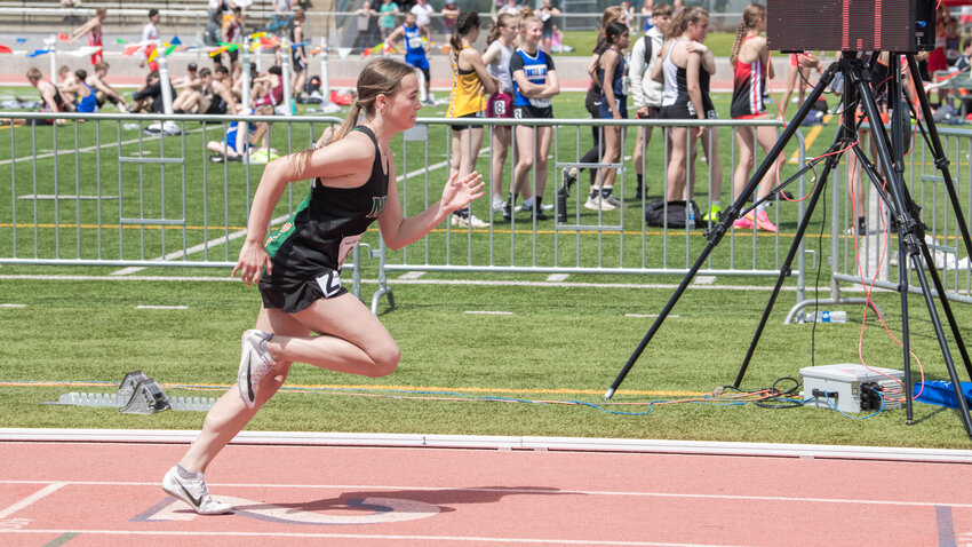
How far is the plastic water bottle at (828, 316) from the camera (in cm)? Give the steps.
Endpoints: (805, 317), (847, 317)
Real size ≈ 29.6 cm
Apparent size = 847 - 805 = 42 px
Focal length ≈ 1470 px
Depth = focal length * real size / apparent size = 1470 * 29.6 / 42 = 1036.0 cm
